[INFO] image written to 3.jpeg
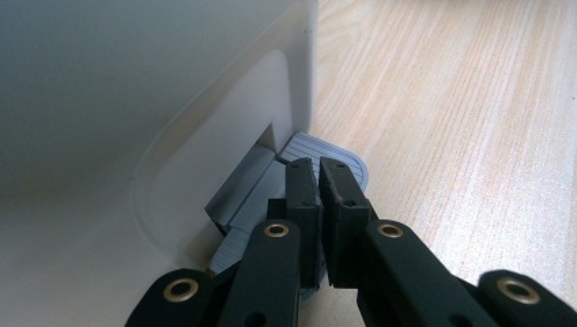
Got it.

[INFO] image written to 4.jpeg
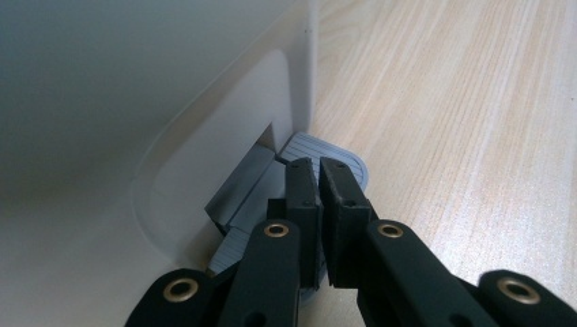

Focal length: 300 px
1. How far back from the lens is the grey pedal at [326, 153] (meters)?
Approx. 0.106 m
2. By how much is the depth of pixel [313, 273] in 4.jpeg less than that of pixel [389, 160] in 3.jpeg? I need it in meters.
0.057 m
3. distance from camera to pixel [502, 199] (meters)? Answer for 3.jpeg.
Approx. 0.119 m
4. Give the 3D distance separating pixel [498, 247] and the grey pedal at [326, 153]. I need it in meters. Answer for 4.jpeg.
Approx. 0.073 m
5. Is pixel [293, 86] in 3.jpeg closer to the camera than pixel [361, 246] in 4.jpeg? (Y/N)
N
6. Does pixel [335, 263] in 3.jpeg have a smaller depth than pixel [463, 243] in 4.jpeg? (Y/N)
Y
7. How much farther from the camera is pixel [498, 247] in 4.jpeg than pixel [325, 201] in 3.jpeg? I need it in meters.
0.024 m
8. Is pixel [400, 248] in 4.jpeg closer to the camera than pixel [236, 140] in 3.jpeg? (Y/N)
Y
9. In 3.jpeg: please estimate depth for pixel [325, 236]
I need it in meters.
Approx. 0.081 m
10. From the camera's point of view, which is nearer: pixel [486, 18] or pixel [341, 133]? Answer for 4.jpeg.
Pixel [341, 133]
